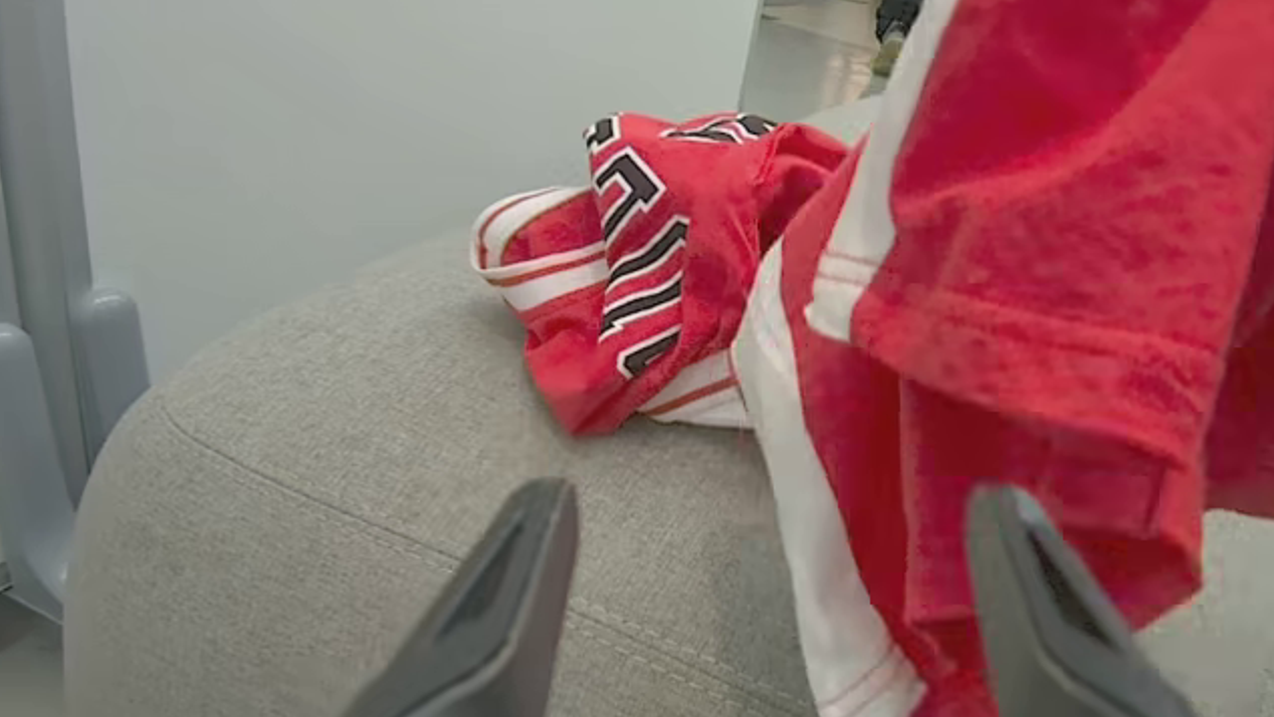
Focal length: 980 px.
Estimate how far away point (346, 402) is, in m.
0.35
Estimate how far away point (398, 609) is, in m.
0.32
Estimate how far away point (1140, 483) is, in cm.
16.8
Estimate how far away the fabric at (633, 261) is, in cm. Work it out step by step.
True size ~ 11.3 cm
Edges: (573, 430), (682, 124)
Apparent size = sqrt((682 - 573)**2 + (430 - 124)**2) = 325 px
Distance = focal length * true size / apparent size = 980 * 11.3 / 325 = 34.1 cm
